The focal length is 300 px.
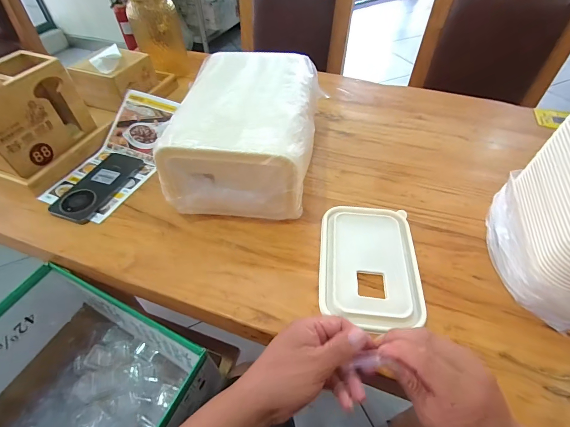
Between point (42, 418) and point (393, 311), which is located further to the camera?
point (42, 418)

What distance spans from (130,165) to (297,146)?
34.8 cm

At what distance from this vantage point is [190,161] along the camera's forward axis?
16.03 inches

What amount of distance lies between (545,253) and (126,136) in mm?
705

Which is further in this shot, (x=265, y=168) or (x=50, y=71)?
(x=50, y=71)

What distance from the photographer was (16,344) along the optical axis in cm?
47.9

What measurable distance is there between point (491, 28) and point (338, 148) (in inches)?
31.27

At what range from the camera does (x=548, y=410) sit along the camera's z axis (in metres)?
0.321

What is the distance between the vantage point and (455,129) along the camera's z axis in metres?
0.666

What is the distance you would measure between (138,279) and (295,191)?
0.810 ft

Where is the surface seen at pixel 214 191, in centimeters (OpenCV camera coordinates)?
(-10.3, -3.2, 44.4)

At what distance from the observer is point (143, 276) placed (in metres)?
0.415

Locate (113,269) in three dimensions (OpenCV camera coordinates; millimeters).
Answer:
(-238, 78, 422)

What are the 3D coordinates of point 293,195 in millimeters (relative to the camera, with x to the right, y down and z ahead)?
(12, -26, 437)

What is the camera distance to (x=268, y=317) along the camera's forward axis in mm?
384

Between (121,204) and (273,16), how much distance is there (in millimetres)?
1047

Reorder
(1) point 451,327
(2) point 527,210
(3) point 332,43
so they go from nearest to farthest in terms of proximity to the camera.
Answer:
1. (1) point 451,327
2. (2) point 527,210
3. (3) point 332,43

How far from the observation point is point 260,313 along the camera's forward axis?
387 millimetres

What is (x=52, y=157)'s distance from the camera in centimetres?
54.4

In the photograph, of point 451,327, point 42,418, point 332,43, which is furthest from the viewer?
point 332,43

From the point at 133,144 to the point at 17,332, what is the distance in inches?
14.45

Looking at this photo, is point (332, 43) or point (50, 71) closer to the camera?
point (50, 71)

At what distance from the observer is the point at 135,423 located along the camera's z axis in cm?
50.8
